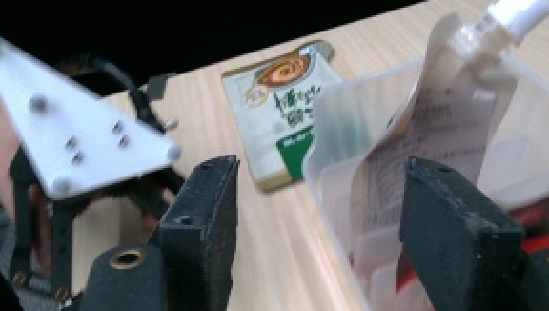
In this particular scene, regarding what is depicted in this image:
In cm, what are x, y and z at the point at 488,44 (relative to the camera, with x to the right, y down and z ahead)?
(9.3, -4.8, 17.7)

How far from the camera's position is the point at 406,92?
0.281 metres

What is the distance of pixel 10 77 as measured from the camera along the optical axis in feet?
0.572

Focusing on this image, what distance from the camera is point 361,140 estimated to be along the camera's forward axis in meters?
0.298

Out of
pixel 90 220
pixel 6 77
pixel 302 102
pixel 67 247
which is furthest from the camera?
pixel 302 102

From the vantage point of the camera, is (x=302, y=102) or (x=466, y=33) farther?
(x=302, y=102)

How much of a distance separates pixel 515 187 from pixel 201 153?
253mm

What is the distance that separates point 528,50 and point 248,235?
1.101ft

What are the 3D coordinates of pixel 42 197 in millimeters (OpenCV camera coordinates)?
(-128, 23, 230)

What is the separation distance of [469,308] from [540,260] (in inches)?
0.58

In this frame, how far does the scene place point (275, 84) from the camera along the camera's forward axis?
1.364 ft

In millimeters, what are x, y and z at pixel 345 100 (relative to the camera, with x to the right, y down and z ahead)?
(47, -37, 275)

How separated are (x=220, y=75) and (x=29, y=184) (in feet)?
0.910

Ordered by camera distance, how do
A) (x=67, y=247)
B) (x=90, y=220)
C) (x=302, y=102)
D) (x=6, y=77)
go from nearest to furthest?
(x=6, y=77)
(x=67, y=247)
(x=90, y=220)
(x=302, y=102)

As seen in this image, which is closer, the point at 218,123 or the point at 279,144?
the point at 279,144

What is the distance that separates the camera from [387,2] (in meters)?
1.056

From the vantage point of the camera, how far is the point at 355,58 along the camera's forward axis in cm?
44.5

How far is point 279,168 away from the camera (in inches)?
13.43

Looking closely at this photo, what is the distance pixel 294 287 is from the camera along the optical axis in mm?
275

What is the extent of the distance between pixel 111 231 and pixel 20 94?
0.600ft

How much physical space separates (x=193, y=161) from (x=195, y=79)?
133mm

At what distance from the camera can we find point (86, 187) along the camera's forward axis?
186mm

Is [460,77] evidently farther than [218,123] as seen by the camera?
No
